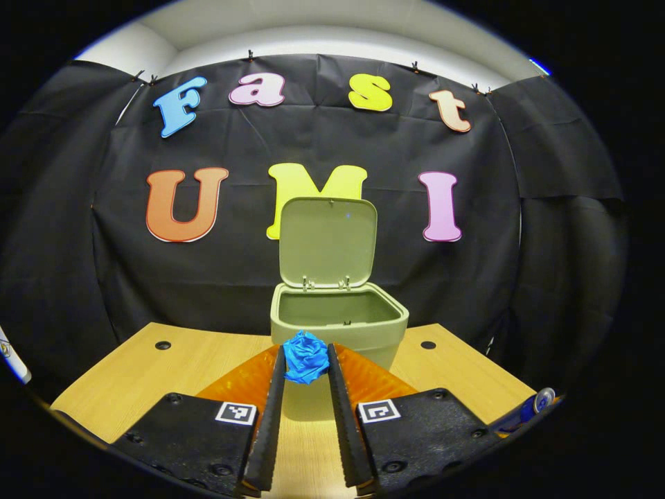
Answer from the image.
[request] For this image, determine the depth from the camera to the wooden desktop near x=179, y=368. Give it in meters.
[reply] Looking through the camera, the wooden desktop near x=179, y=368 is about 0.398m away.
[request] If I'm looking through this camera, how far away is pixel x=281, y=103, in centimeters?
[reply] Seen from the camera, pixel x=281, y=103 lies at a depth of 70.0cm.
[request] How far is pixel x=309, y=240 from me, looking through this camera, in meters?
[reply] The distance between the lens and pixel x=309, y=240 is 0.423m.
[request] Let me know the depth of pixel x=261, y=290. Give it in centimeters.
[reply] Seen from the camera, pixel x=261, y=290 lies at a depth of 71.7cm.
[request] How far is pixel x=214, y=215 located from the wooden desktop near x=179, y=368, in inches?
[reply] The actual distance between pixel x=214, y=215 and the wooden desktop near x=179, y=368 is close to 21.8in.
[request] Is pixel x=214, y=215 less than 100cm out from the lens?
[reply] Yep.
